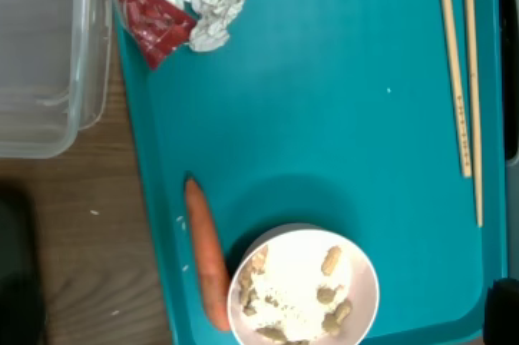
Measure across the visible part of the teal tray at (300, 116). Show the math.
Real size ≈ 30.3 cm
Opposite edges: (136, 134), (499, 120)
Size in the image = sqrt((499 - 136)^2 + (134 - 120)^2) = 363 px
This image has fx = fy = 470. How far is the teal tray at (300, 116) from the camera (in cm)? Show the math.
Distance from the camera = focal length * real size / size in the image = 470 * 30.3 / 363 = 39.2 cm
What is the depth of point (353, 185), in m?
0.400
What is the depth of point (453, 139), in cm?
40.4
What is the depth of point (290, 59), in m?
0.376
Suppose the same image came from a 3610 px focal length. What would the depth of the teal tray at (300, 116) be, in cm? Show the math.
Distance from the camera = focal length * real size / size in the image = 3610 * 30.3 / 363 = 301.3 cm
